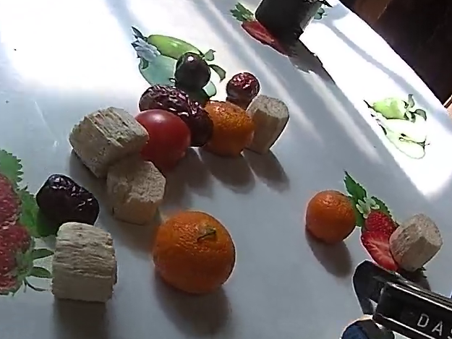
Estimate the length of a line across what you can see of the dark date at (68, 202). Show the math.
Physical span ≈ 2.0 cm
Edge pixels: (52, 225), (81, 186)
Span in the image = sqrt((81 - 52)^2 + (225 - 186)^2) = 49 px
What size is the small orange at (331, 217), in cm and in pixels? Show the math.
Physical span ≈ 3.2 cm
Edge pixels: (331, 189), (331, 245)
Span in the image = 245 - 189 = 56 px
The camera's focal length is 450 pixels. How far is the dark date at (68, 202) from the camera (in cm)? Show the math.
Distance from the camera = focal length * physical span / span in the image = 450 * 2.0 / 49 = 18.4 cm
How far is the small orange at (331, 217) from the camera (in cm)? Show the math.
Distance from the camera = focal length * physical span / span in the image = 450 * 3.2 / 56 = 25.7 cm
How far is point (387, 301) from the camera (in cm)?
17.5
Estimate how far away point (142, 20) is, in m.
0.339
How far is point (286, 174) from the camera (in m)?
0.281
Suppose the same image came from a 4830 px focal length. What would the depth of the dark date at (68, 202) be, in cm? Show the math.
Distance from the camera = focal length * physical span / span in the image = 4830 * 2.0 / 49 = 197.1 cm
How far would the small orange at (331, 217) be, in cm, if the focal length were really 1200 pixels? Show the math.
Distance from the camera = focal length * physical span / span in the image = 1200 * 3.2 / 56 = 68.6 cm
